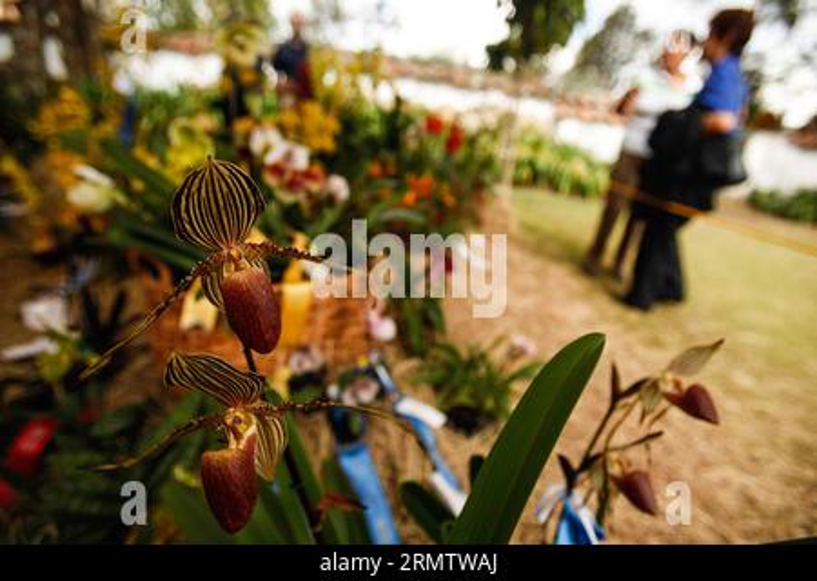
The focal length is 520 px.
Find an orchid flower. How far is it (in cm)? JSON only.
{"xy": [238, 427], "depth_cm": 30.8}
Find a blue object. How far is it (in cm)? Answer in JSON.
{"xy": [418, 427], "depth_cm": 63.3}
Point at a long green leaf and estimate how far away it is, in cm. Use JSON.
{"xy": [525, 445], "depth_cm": 36.0}
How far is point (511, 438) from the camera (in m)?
0.363
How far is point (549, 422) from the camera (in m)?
0.359
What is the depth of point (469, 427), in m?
0.740
